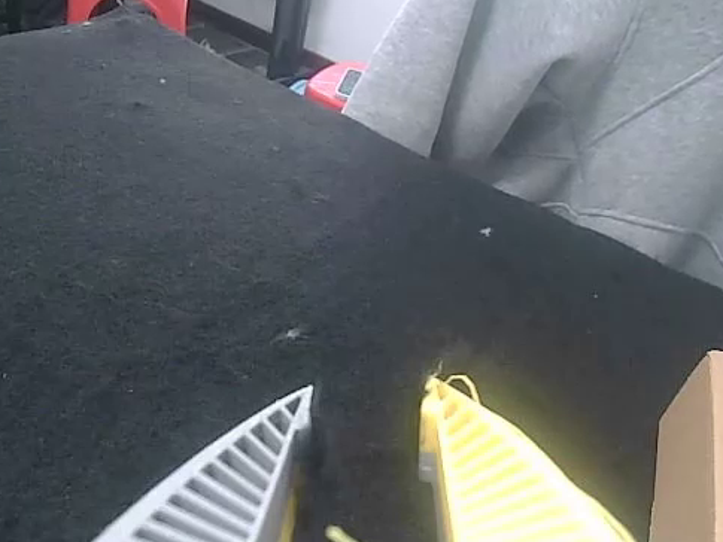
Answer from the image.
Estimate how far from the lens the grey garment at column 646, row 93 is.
around 564 mm
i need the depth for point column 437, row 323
around 359 mm
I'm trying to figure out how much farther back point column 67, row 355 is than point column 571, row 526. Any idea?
around 197 mm
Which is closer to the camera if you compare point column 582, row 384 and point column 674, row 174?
point column 582, row 384
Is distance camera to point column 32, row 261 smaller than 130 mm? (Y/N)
N
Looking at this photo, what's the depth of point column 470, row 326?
around 363 mm
